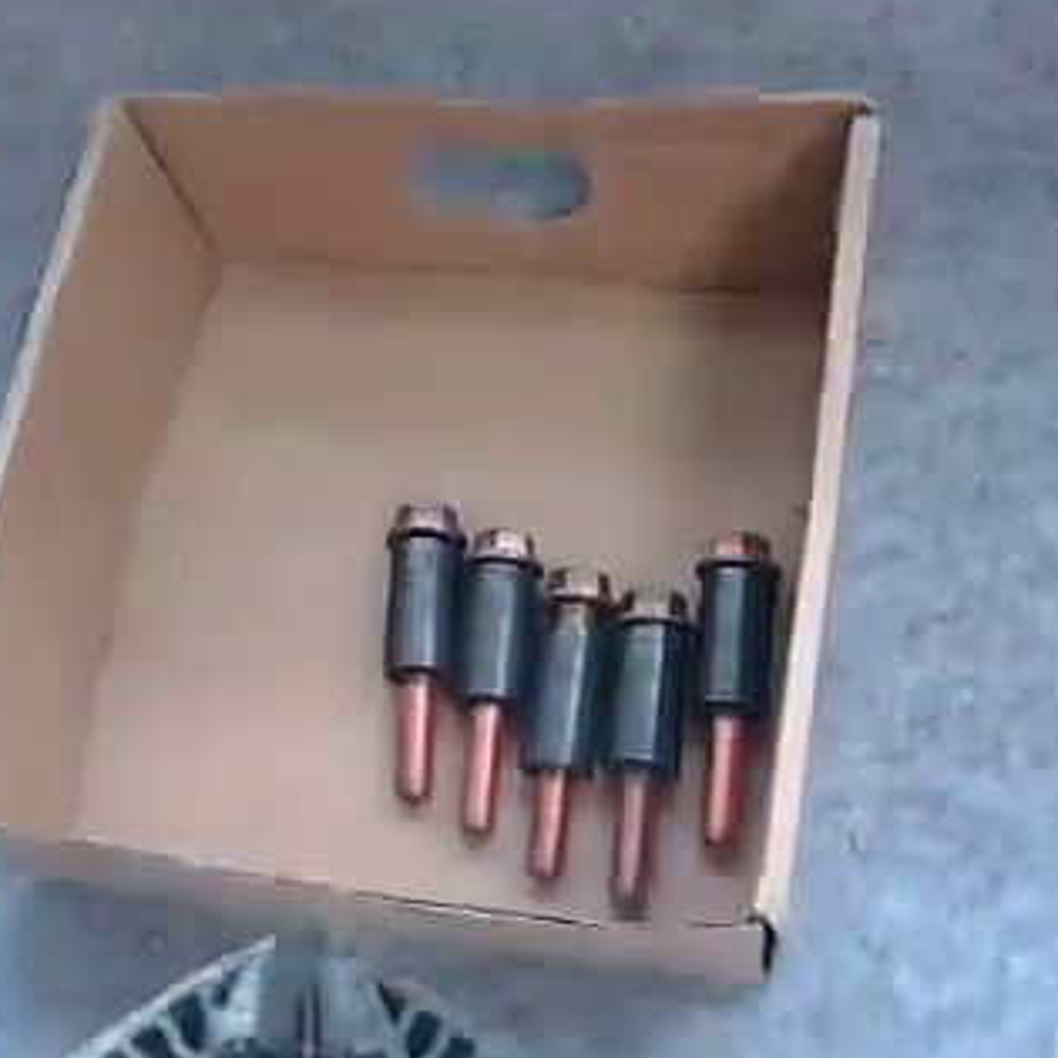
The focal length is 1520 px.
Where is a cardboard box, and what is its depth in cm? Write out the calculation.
Position in the image: (25, 582)
Edge pixels: (338, 925), (443, 102)
Size in the image = sqrt((443 - 338)^2 + (925 - 102)^2) = 830 px
True size ≈ 19.6 cm
Depth = focal length * true size / size in the image = 1520 * 19.6 / 830 = 35.9 cm
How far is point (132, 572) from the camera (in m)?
0.418
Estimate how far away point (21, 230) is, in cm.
47.2
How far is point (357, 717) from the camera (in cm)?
38.7
